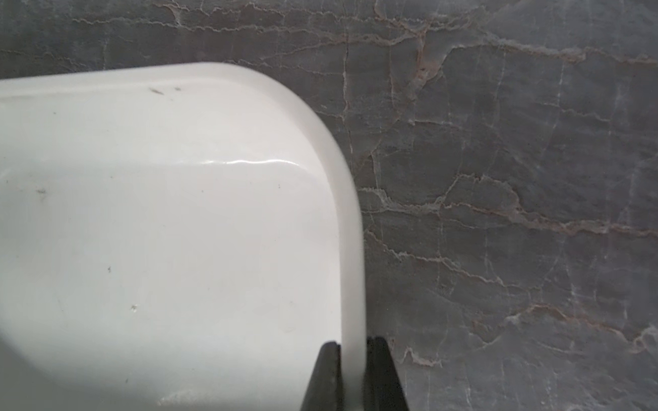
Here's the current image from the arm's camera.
From where the picture was taken, pixel (651, 350) is about 13.3 centimetres away.
The segment joining the white storage box @ (137, 225) and pixel (457, 254) has a length of 16.1 centimetres.
The white storage box @ (137, 225) sits 18.4 centimetres from the camera.
Checking pixel (71, 215) against pixel (583, 265), the one with less depth is pixel (583, 265).
Seen from the camera, pixel (358, 68) lies at a depth of 16.3 centimetres.
From the viewpoint of this photo, pixel (457, 254) is 15.1 centimetres away.
The distance between the lens and pixel (269, 41) is 17.3 centimetres.
Pixel (107, 293) has a depth from the camera of 18.6 centimetres.
